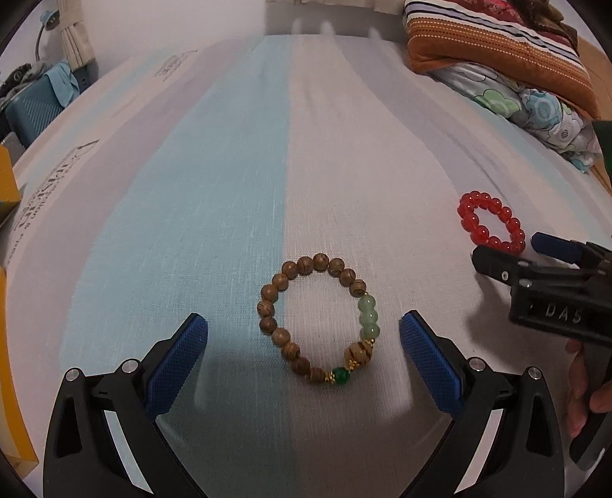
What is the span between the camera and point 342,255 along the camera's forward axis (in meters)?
0.133

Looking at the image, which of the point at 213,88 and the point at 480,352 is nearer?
the point at 480,352

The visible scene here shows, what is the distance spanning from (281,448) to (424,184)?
0.666 ft

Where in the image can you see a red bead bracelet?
[491,222]

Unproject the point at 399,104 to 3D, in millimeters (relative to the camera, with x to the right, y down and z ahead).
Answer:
(148, -226, 309)

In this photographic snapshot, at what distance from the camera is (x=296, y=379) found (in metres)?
0.093

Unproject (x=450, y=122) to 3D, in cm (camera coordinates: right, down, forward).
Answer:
(22.9, -19.9, 29.3)

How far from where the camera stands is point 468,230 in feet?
0.491

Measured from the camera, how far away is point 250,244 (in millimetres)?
134

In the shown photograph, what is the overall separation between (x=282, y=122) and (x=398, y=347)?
23.8 cm

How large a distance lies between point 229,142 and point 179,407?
21.7cm

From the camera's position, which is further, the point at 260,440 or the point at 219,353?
the point at 219,353

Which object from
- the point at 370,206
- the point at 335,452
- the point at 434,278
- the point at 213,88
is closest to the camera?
the point at 335,452

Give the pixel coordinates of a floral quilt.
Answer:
(513, 60)

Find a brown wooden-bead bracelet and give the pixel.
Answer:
(319, 322)

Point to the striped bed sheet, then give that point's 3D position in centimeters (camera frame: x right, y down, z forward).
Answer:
(227, 169), at (-6.3, -6.4, 18.0)

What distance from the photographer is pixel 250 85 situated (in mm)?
328

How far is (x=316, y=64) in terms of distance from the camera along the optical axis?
426 mm

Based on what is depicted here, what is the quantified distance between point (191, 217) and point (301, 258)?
82 mm

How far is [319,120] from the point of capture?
0.242m

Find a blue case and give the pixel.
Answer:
(35, 107)

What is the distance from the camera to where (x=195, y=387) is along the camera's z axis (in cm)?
8.7
